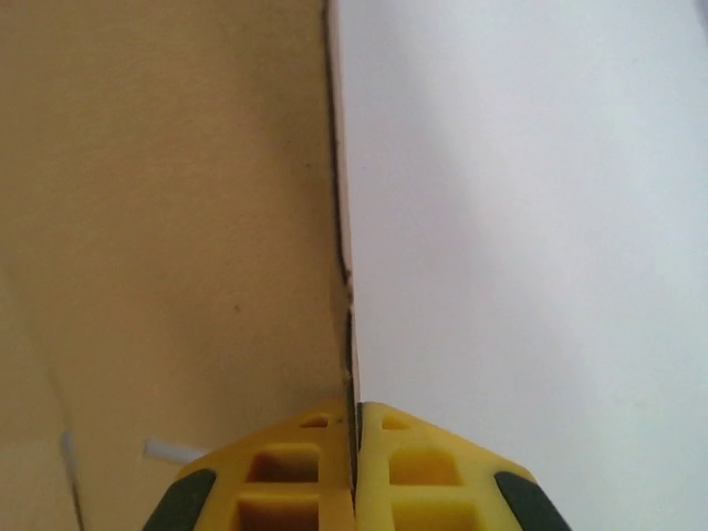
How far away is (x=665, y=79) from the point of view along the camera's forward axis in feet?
1.043

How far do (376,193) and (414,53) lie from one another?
3.16 inches

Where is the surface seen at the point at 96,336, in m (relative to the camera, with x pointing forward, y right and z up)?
(0.144, -0.087, -0.024)

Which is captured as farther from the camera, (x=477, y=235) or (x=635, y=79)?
(x=635, y=79)

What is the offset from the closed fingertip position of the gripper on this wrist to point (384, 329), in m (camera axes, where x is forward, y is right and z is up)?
(0.108, 0.012, 0.006)

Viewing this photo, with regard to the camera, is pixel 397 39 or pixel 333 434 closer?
pixel 333 434

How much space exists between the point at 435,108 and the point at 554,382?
166mm

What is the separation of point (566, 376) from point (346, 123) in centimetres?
18.8

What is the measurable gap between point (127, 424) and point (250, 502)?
0.353 ft

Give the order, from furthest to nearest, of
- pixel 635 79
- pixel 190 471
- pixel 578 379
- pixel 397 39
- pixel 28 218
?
pixel 635 79 → pixel 578 379 → pixel 397 39 → pixel 28 218 → pixel 190 471

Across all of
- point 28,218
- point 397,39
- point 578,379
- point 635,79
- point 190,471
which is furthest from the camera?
point 635,79

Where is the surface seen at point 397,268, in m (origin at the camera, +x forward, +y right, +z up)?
(0.208, 0.020, -0.002)

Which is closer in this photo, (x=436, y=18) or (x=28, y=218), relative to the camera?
(x=28, y=218)

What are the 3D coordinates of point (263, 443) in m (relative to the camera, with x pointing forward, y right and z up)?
(0.073, -0.016, -0.030)

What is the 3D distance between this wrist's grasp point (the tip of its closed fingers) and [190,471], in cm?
3.9

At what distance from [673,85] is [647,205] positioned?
0.104 m

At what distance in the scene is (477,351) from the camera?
0.223m

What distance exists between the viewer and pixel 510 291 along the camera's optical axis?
0.775 feet

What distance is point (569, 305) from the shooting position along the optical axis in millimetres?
254

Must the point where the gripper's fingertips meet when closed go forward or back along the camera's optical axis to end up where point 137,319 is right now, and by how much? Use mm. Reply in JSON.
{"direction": "forward", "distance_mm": 53}

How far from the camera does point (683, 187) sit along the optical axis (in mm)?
314

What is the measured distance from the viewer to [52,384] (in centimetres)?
14.1

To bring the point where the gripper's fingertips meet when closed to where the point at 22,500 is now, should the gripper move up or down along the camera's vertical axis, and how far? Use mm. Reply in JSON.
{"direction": "down", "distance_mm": 40}

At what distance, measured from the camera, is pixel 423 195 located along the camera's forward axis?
21.8 cm

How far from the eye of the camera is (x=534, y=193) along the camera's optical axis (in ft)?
0.823

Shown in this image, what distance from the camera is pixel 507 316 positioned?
0.233m

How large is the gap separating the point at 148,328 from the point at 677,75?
39.7 centimetres
